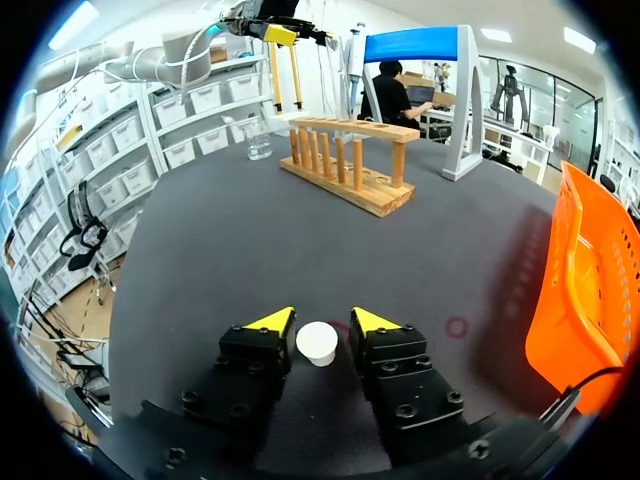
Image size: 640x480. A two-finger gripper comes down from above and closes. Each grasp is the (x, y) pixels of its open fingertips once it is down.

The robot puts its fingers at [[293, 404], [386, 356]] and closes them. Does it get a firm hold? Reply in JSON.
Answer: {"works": false, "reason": "slips"}

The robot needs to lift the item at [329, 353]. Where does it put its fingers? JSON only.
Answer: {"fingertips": [[286, 362], [355, 339]]}

